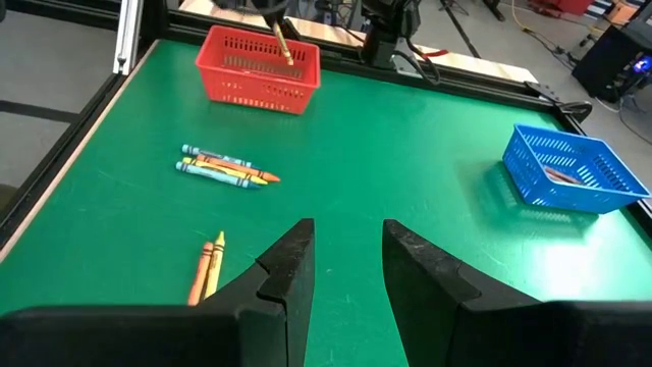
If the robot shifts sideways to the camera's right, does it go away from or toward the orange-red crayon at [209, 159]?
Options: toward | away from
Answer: away from
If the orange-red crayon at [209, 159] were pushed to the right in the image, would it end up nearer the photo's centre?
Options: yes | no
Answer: yes
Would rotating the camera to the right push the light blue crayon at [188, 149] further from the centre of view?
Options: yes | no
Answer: yes
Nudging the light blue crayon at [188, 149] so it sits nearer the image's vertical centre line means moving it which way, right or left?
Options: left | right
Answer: right
